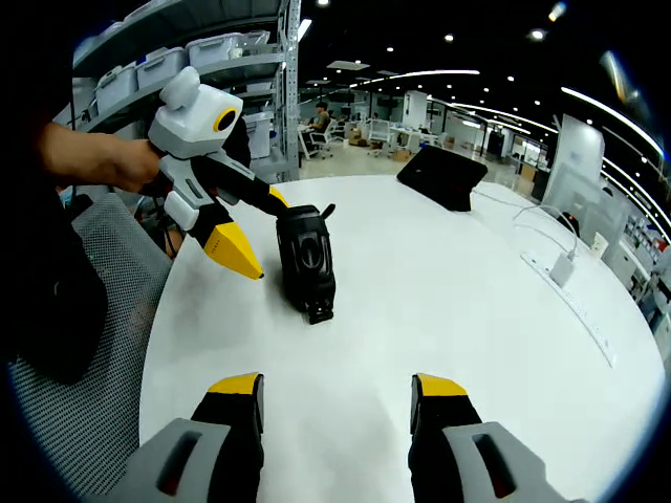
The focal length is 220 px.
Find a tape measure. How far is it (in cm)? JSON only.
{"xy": [305, 257], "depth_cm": 18.9}
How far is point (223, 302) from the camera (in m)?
0.224
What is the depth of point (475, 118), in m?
4.024
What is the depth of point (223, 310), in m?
0.215
